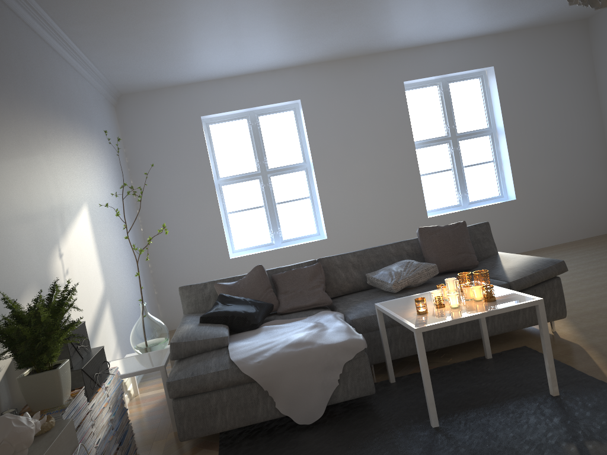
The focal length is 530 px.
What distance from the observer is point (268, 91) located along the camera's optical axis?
626 centimetres

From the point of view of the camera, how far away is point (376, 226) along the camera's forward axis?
21.4 ft

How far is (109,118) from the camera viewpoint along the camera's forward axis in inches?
219

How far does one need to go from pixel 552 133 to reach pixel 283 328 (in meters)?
5.19

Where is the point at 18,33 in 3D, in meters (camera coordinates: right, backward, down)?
(-1.75, -3.23, -1.24)

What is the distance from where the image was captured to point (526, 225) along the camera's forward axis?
6787 millimetres

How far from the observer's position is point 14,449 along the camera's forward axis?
163 cm

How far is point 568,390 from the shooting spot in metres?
2.66

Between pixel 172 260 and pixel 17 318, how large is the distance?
161 inches

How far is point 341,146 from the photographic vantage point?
21.0 feet

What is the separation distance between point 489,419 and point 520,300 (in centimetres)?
61

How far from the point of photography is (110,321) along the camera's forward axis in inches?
156

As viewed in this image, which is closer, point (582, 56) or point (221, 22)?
point (221, 22)

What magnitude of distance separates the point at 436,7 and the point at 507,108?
215 centimetres

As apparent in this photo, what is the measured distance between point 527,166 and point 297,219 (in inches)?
119

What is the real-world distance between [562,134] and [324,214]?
3288mm

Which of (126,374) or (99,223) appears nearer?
(126,374)

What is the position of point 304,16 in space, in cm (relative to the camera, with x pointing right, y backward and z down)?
(1, -463, -193)

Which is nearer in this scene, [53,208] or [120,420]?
[120,420]

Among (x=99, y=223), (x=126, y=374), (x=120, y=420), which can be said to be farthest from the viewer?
(x=99, y=223)

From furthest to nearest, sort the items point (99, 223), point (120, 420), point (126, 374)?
point (99, 223), point (126, 374), point (120, 420)

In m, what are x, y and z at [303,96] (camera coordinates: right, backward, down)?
(0.00, -6.32, -1.67)

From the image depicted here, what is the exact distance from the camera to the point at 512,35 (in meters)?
6.65
